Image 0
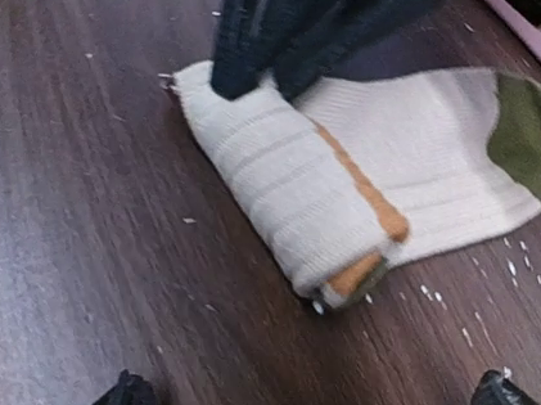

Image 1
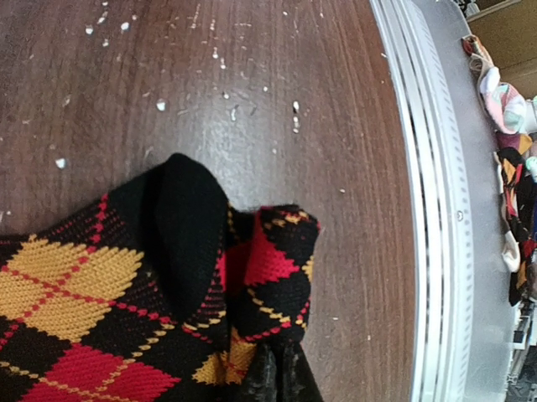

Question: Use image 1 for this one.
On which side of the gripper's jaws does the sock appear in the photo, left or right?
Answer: left

